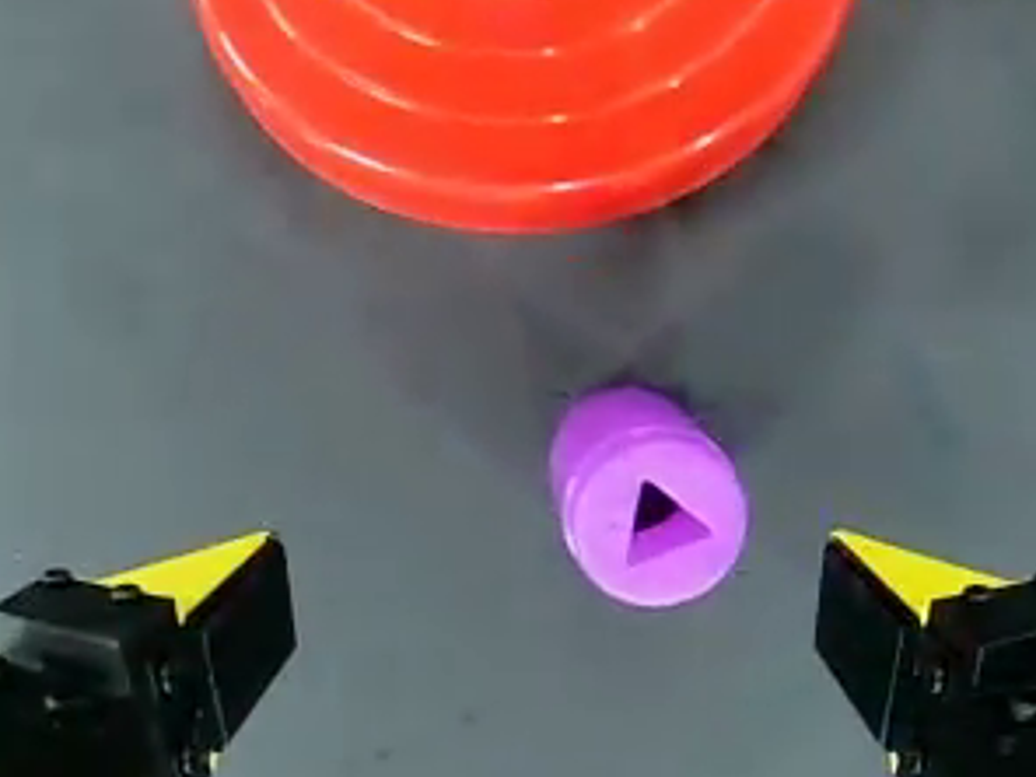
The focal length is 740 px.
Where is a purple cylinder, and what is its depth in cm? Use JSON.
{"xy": [649, 495], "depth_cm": 11.9}
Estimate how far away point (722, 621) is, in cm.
16.2
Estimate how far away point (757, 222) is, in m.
0.167
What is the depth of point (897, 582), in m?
0.084
